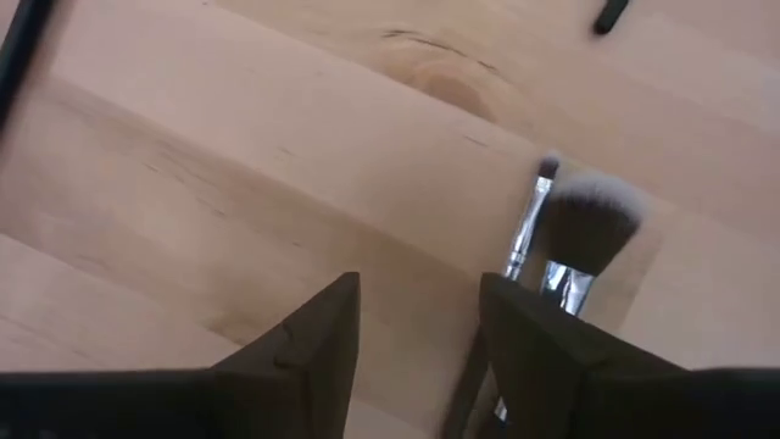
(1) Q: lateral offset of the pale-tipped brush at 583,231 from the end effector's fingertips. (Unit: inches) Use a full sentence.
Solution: The horizontal offset in the image from the tool tip to the pale-tipped brush at 583,231 is 1.7in right.
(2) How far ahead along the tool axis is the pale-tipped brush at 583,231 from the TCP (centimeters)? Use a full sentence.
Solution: Moving straight along its axis, the tool tip reaches the level of the pale-tipped brush at 583,231 after 0.6cm.
